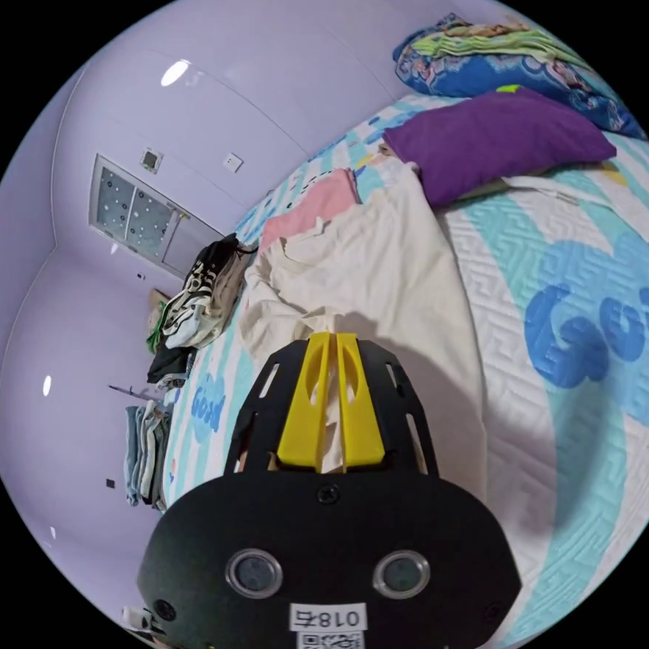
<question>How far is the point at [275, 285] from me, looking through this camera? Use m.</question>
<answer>0.362</answer>
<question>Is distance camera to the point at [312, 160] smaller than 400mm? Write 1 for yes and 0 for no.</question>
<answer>0</answer>
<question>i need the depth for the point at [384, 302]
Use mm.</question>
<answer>210</answer>
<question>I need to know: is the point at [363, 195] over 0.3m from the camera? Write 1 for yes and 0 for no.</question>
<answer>1</answer>
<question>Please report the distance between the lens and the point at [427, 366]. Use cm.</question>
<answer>15.1</answer>
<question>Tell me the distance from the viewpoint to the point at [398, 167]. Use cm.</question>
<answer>32.6</answer>
